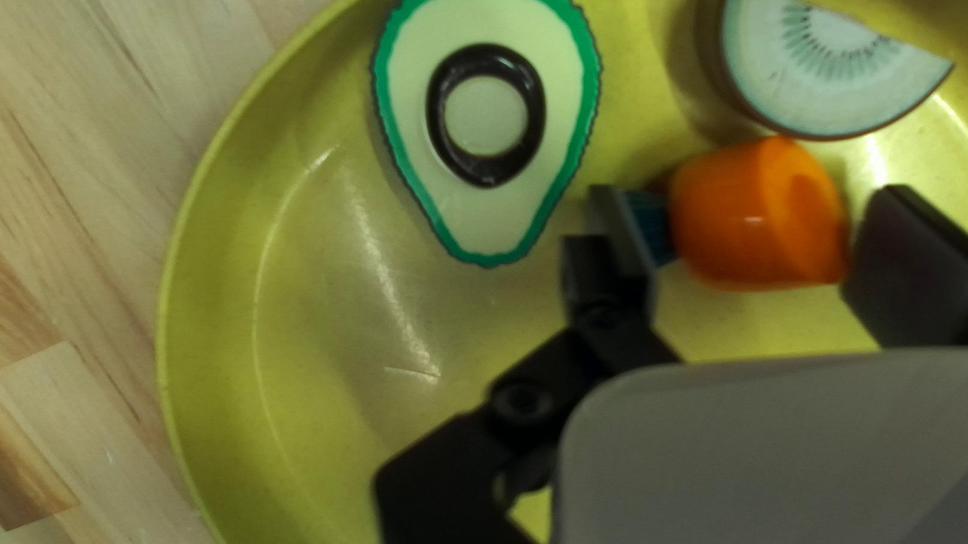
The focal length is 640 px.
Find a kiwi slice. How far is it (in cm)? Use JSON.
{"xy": [828, 75], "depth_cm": 13.2}
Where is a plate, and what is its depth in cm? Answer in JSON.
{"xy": [306, 377], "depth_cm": 19.0}
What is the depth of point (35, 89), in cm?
17.0
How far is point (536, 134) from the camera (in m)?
0.134
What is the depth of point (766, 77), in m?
0.134
